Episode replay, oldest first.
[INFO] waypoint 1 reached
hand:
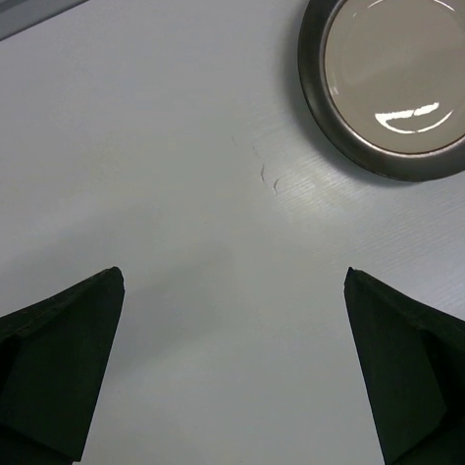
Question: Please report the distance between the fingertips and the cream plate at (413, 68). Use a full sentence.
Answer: The separation between the fingertips and the cream plate at (413, 68) measures 12.7 inches.

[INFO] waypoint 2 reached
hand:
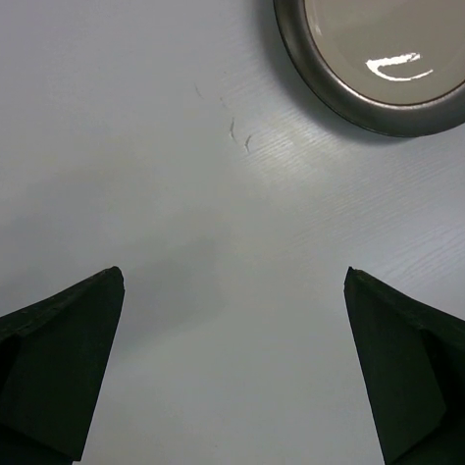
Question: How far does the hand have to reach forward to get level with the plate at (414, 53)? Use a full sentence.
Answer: Only counting the approach direction, the plate at (414, 53) is forward of the fingertip plane by 9.2 inches.

